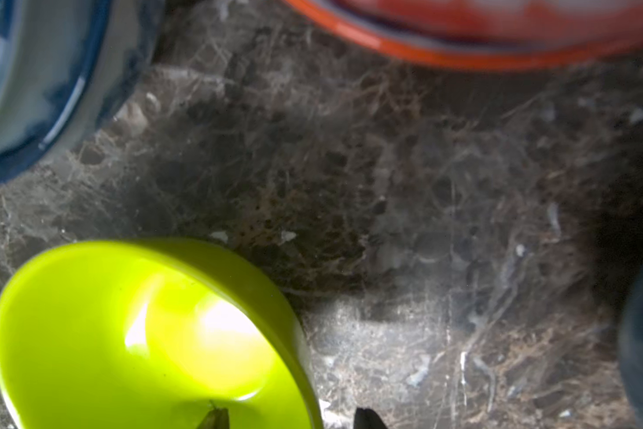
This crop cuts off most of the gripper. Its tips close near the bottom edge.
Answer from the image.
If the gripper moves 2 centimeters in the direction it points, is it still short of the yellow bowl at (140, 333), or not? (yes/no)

yes

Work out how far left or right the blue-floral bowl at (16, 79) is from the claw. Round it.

5 centimeters to the left

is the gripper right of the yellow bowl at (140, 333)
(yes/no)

yes

